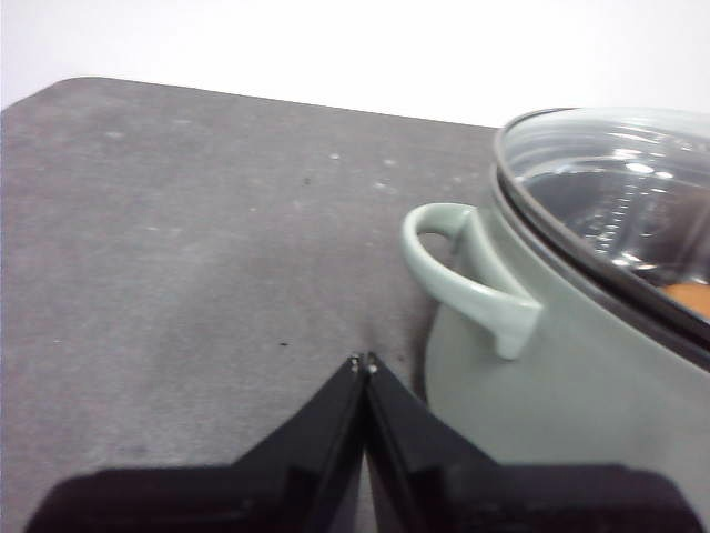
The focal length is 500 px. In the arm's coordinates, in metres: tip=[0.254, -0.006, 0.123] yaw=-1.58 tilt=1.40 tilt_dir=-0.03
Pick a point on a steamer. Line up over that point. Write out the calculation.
Steamer: pixel (577, 368)
Spot straight below the gripper: below the image
Error right in the image ≈ 0.072 m
Error up in the image ≈ 0.025 m
Image right, in the arm's axes = (cos(yaw), sin(yaw)) = (cos(-1.58), sin(-1.58)) = (-0.009, -1.000)
Image up, in the arm's axes = (-sin(yaw), cos(yaw)) = (1.000, -0.009)
Move = error right × image right + error up × image up = 0.072 × (-0.009, -1.000) + 0.025 × (1.000, -0.009) = (0.024, -0.072) m
New position = tip + move = (0.254, -0.006) + (0.024, -0.072) = (0.278, -0.078) m
Distance to move = √(0.024² + (-0.072)²) = 0.076 m
Lined up to begin with (within 0.02 m)? 0.076 ≥ 0.02, so no
